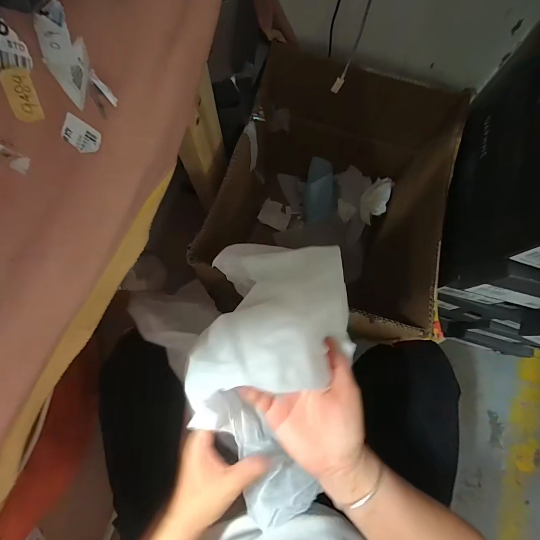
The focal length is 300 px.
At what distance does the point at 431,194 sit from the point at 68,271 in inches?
19.21

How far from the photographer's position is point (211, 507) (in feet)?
0.917

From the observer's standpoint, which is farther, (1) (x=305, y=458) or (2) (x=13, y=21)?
(1) (x=305, y=458)

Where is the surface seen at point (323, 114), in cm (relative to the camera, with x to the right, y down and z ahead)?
(12.4, -36.3, 69.7)

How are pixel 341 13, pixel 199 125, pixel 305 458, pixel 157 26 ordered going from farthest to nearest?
1. pixel 341 13
2. pixel 199 125
3. pixel 305 458
4. pixel 157 26

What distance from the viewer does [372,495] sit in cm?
27.4

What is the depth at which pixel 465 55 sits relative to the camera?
0.471 metres

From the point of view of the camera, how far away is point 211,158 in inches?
17.77

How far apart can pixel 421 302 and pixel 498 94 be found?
0.342 meters

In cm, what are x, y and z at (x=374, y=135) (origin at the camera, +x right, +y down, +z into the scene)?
(23.7, -30.5, 67.7)

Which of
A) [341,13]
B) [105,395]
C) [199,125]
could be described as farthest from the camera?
[341,13]

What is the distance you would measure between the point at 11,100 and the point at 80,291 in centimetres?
13.5

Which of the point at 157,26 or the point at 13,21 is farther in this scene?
the point at 157,26

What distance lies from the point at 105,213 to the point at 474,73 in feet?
1.948

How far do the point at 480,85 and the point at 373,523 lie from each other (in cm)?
64.9

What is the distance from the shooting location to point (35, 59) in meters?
0.158

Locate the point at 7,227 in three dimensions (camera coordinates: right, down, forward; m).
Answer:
(-0.151, -0.024, 0.171)

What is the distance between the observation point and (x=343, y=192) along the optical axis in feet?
2.498

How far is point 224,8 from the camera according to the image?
0.388 metres

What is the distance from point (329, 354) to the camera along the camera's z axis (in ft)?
0.955

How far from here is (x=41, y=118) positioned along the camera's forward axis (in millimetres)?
172

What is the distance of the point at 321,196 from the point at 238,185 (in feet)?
1.058

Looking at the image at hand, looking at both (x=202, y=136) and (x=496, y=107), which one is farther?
(x=496, y=107)
